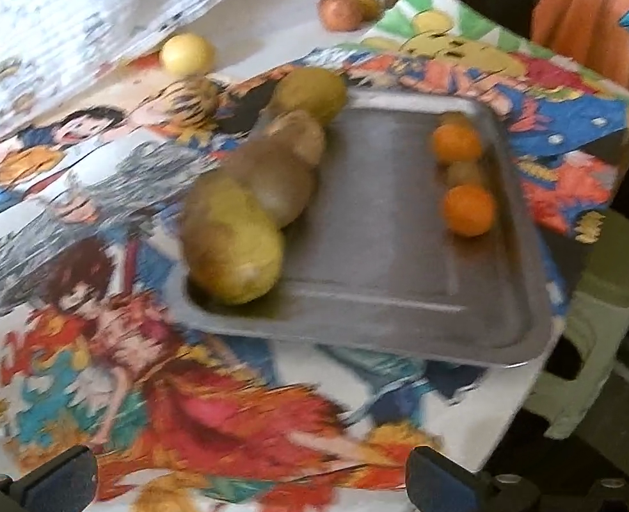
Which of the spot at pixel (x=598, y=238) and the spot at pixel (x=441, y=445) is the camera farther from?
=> Checking the spot at pixel (x=598, y=238) against the spot at pixel (x=441, y=445), the farther from the camera turns out to be the spot at pixel (x=598, y=238).
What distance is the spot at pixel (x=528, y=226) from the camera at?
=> The spot at pixel (x=528, y=226) sits 27.9 centimetres from the camera.
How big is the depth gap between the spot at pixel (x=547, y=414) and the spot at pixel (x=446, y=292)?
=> The spot at pixel (x=547, y=414) sits deeper in the scene than the spot at pixel (x=446, y=292), by 54.4 centimetres.
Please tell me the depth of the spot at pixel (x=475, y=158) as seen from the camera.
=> The spot at pixel (x=475, y=158) lies at roughly 33.8 centimetres from the camera.
